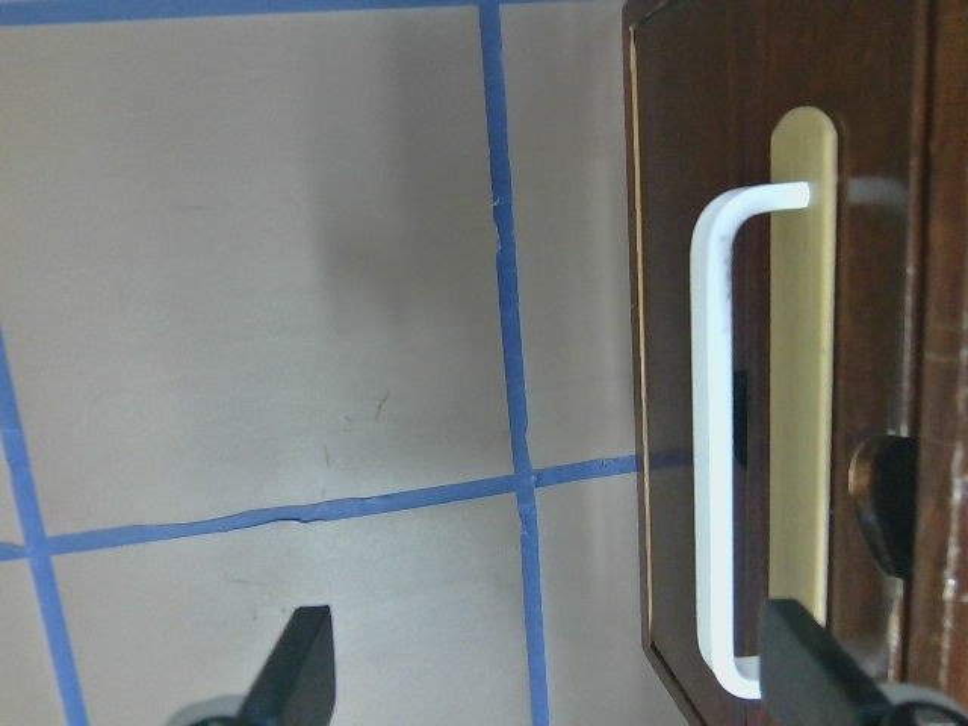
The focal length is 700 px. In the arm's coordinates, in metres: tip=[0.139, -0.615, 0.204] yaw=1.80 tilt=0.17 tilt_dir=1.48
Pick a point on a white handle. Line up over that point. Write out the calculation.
White handle: pixel (723, 215)
Where the gripper would land: (448, 413)
Gap right in the picture ≈ 0.064 m
Gap up in the picture ≈ 0.091 m
Picture right, in the arm's axes = (cos(yaw), sin(yaw)) = (cos(1.80), sin(1.80)) = (-0.227, 0.974)
Picture up, in the arm's axes = (-sin(yaw), cos(yaw)) = (-0.974, -0.227)
Move = gap right × picture right + gap up × picture up = 0.064 × (-0.227, 0.974) + 0.091 × (-0.974, -0.227) = (-0.103, 0.042) m
Goal = tip + move = (0.139, -0.615) + (-0.103, 0.042) = (0.036, -0.573) m
Length of the move = √((-0.103)² + 0.042²) = 0.111 m
Lined up to begin with (within 0.02 m)? 0.111 ≥ 0.02, so no
